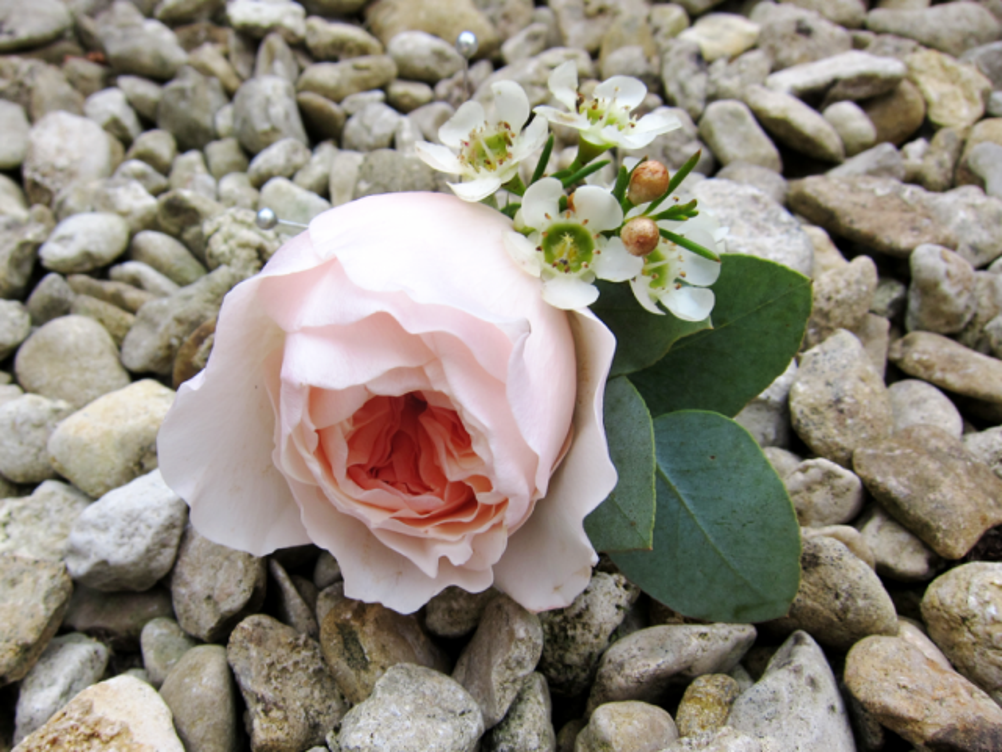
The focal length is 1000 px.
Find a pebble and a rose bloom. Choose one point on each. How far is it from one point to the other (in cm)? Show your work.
Pebble: pixel (667, 660), depth ≈ 17.3 cm
Rose bloom: pixel (400, 409), depth ≈ 16.6 cm
Difference across the image ≈ 6.3 cm
Depth difference = 17.3 − 16.6 = 0.7 cm
Straight-line distance = √(difference across the image² + depth difference²) = √(6.3² + 0.7²) = 6.3 cm
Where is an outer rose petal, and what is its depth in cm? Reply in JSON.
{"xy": [570, 494], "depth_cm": 15.7}
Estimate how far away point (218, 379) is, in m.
0.159
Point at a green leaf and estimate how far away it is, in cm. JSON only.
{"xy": [717, 525], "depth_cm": 17.4}
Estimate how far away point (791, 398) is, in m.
0.218
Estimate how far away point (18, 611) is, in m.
0.182
